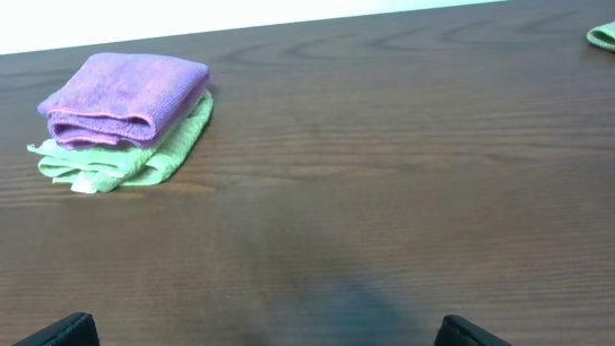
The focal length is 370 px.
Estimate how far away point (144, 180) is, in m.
0.330
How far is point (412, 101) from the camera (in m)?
0.386
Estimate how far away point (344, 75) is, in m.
0.432
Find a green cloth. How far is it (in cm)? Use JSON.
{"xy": [100, 167], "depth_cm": 31.6}
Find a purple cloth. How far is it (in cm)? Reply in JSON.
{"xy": [130, 92], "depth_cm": 32.0}
